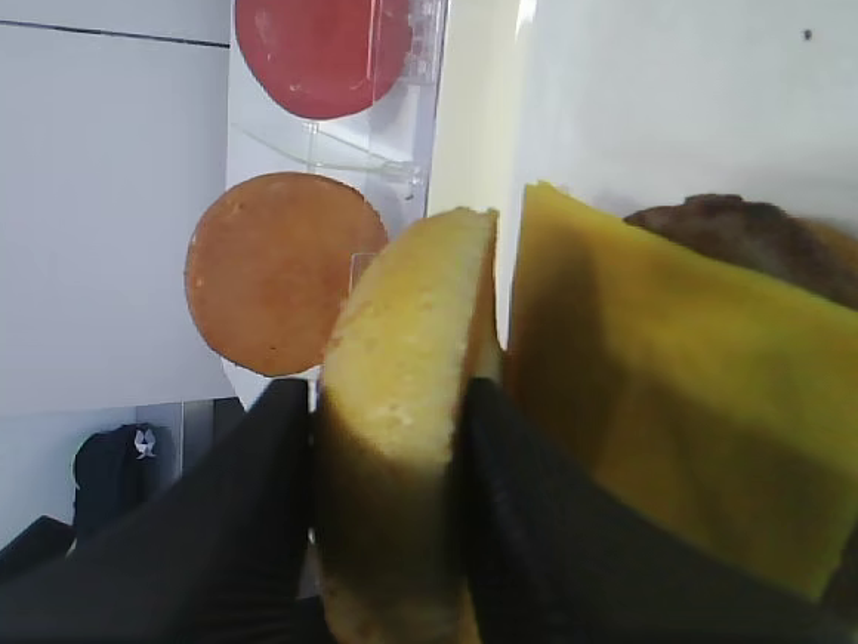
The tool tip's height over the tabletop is 95 millimetres.
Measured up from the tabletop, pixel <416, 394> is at 100 millimetres.
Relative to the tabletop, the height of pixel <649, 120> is 0 millimetres.
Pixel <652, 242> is 41 millimetres above the tabletop.
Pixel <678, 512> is 38 millimetres above the tabletop.
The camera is 144 millimetres above the tabletop.
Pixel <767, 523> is 38 millimetres above the tabletop.
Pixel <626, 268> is 41 millimetres above the tabletop.
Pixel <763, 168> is 0 millimetres above the tabletop.
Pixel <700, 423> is 39 millimetres above the tabletop.
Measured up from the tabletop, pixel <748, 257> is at 36 millimetres.
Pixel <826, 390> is 38 millimetres above the tabletop.
